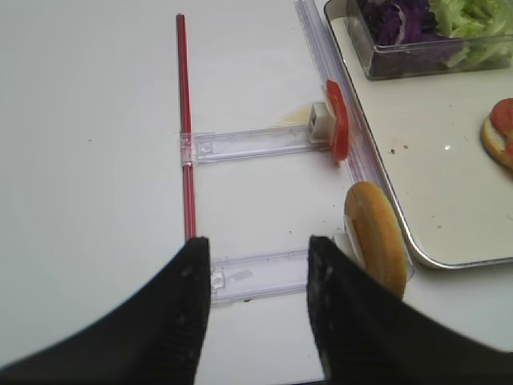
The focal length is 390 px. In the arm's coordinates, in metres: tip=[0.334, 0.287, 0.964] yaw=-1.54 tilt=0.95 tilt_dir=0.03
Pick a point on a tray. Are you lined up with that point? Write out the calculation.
Tray: at (451, 194)
Spot straight below the gripper: (256, 363)
Offset right in the picture ≈ 0.186 m
Offset up in the picture ≈ 0.144 m
Picture right, in the arm's axes = (cos(yaw), sin(yaw)) = (cos(-1.54), sin(-1.54)) = (0.031, -1.000)
Picture up, in the arm's axes = (-sin(yaw), cos(yaw)) = (1.000, 0.031)
Move = offset right · picture right + offset up · picture up = 0.186 · (0.031, -1.000) + 0.144 · (1.000, 0.031) = (0.150, -0.182) m
Target = tip + move = (0.334, 0.287) + (0.150, -0.182) = (0.484, 0.105) m
Distance to move = √(0.150² + (-0.182)²) = 0.236 m
Lined up (within 0.02 m)? 0.236 ≥ 0.02, so no
